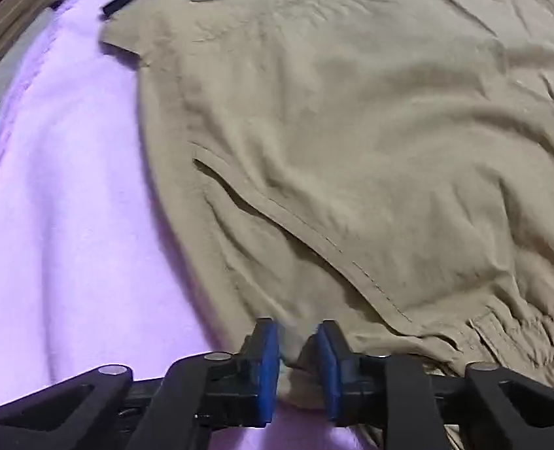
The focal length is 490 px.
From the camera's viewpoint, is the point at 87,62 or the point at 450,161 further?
the point at 87,62

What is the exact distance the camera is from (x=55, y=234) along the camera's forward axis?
0.628ft

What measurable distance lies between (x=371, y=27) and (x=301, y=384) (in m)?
0.205

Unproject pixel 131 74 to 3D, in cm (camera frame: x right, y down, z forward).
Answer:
(-8.1, -8.3, 25.2)

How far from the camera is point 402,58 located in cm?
24.1

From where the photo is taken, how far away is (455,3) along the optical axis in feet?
0.919

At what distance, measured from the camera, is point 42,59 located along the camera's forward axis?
0.869 feet

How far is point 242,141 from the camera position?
20.6 centimetres

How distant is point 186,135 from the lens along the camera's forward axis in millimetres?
212

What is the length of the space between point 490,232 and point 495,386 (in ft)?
0.372

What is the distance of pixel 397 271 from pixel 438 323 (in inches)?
0.98

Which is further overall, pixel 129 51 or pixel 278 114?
pixel 129 51

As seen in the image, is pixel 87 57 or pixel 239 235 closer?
pixel 239 235

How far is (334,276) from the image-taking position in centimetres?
17.8

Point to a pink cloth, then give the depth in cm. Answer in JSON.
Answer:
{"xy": [64, 216], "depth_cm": 19.7}

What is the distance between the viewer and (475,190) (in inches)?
7.52

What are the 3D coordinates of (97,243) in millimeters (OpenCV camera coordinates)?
(-73, 8, 189)

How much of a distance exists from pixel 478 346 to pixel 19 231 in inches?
7.58
